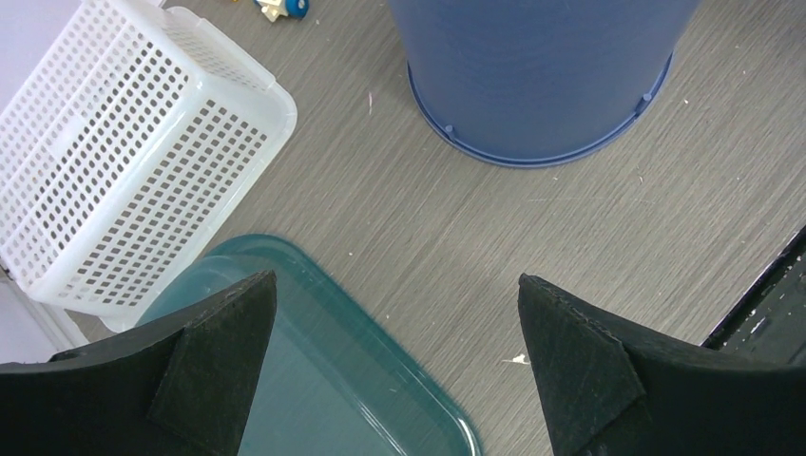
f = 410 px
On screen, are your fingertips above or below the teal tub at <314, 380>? above
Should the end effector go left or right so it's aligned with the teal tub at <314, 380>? left
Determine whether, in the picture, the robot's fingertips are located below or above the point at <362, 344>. above
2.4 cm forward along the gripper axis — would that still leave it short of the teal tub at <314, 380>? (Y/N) Y
